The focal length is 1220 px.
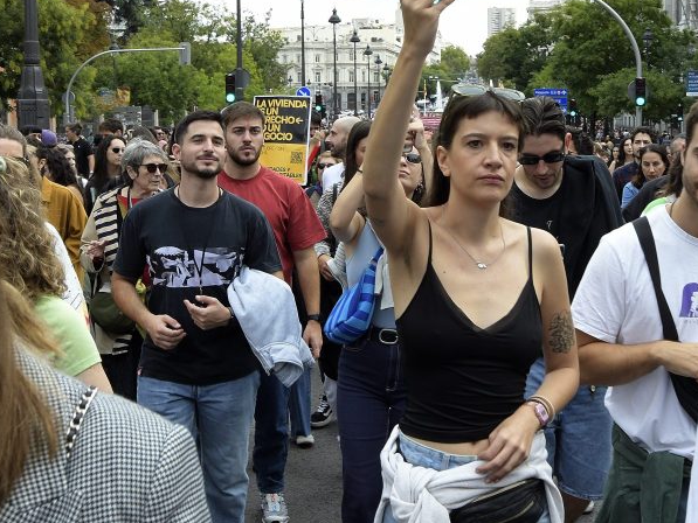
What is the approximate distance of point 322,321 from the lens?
834cm

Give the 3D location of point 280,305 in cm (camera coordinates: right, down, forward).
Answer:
(-33, 21, 593)

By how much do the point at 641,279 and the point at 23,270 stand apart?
6.30ft

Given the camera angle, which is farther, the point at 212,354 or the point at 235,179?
the point at 235,179

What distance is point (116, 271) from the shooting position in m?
6.13

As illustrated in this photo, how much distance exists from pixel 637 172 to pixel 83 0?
61.4m

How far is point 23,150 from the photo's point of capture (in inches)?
243

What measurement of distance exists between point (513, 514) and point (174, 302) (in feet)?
9.40

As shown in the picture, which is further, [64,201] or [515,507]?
[64,201]

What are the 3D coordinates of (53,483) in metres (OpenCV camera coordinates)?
(-0.40, 0.30, 1.72)

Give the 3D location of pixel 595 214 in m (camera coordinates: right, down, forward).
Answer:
(1.24, -0.24, 6.06)

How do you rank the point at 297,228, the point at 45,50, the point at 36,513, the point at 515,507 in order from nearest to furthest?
the point at 36,513, the point at 515,507, the point at 297,228, the point at 45,50

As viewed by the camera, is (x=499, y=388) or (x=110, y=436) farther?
(x=499, y=388)

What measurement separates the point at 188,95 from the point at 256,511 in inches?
2400

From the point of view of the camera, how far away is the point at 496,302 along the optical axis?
3704 mm

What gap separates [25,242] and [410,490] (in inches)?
53.9

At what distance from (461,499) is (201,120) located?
3.20 m

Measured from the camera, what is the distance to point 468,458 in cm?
355

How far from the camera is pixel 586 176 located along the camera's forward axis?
20.0 ft

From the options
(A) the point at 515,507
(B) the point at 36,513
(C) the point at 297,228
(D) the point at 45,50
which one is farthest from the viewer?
(D) the point at 45,50

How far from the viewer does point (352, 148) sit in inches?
304

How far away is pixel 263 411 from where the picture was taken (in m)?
6.93

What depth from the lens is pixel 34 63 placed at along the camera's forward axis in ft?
59.5
